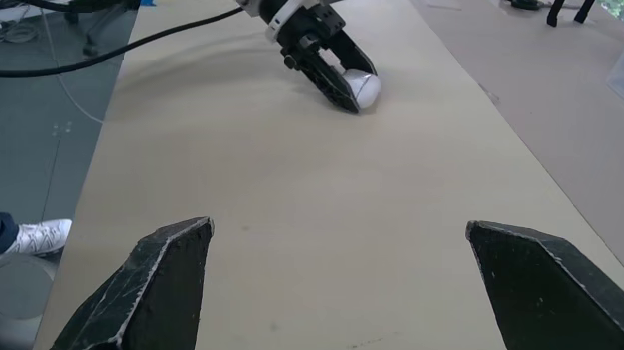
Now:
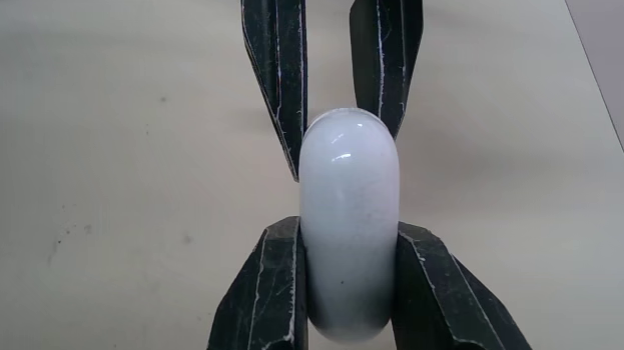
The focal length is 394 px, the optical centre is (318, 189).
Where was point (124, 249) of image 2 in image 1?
[225, 338]
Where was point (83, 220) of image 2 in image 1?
hidden
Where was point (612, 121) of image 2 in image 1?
[578, 219]
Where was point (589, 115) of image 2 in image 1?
[558, 216]
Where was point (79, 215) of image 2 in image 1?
hidden
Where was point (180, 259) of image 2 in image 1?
[268, 343]
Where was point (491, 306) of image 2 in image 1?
on the gripper
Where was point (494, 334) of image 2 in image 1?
on the gripper
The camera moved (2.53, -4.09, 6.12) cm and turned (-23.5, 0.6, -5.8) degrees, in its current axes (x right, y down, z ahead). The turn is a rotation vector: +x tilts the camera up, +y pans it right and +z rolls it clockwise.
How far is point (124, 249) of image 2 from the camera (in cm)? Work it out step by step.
Same point in image 1: (225, 338)
Lens distortion: small
Without the rotation = (225, 338) rotated by (23.5, -0.6, 5.8) degrees = (220, 161)
Shift in x = 220 - 124 = 96 px
Pixels from centre = 220 - 318 = -98 px
Depth = (focal length × move right - pixels from centre × move ahead) / shift = (394 × 2.53 - (-98) × 6.12) / 96 = (996.82 - (-599.76)) / 96 = 1596.58 / 96 = 16.6 cm
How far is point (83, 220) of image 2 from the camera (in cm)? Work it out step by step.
Same point in image 1: hidden, so can't triangulate
Depth by eye ≈ 16.6 cm
